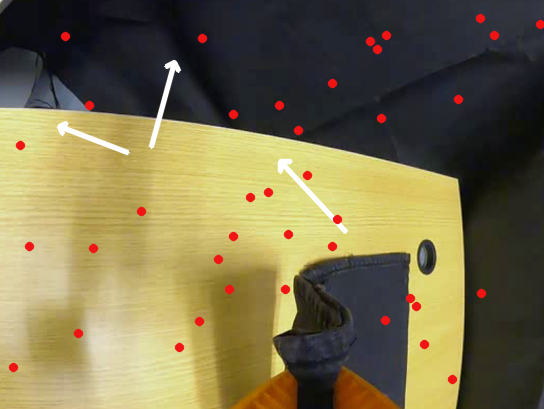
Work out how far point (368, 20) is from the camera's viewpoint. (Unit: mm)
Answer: 526
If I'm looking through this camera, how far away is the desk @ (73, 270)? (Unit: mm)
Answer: 211
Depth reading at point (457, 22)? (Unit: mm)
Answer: 428
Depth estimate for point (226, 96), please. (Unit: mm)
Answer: 778
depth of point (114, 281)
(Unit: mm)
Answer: 228
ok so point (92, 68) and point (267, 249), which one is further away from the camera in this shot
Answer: point (92, 68)
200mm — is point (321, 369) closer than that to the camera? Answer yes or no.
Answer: yes
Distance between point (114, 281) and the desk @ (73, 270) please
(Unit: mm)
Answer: 34
